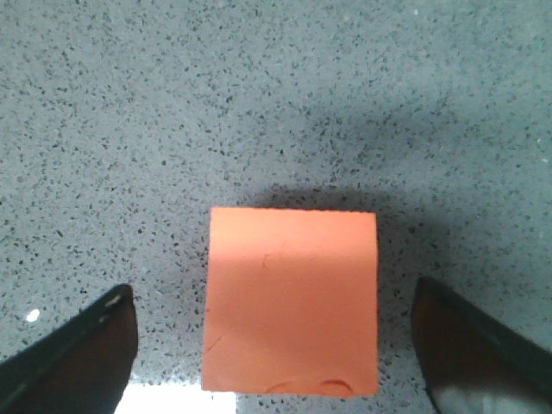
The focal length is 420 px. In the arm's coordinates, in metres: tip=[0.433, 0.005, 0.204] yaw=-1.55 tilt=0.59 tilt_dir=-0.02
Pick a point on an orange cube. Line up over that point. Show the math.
Orange cube: pixel (291, 310)
Where the gripper would land: (281, 310)
Gap right in the picture ≈ 0.004 m
Gap up in the picture ≈ 0.000 m
Picture right, in the arm's axes = (cos(yaw), sin(yaw)) = (cos(-1.55), sin(-1.55)) = (0.021, -1.000)
Picture up, in the arm's axes = (-sin(yaw), cos(yaw)) = (1.000, 0.021)
Move = gap right × picture right + gap up × picture up = 0.004 × (0.021, -1.000) + 0.000 × (1.000, 0.021) = (0.000, -0.004) m
Target = tip + move = (0.433, 0.005) + (0.000, -0.004) = (0.433, 0.001) m
Length of the move = √(0.000² + (-0.004)²) = 0.004 m
Lined up before moving (within 0.02 m)? 0.004 < 0.02, so yes
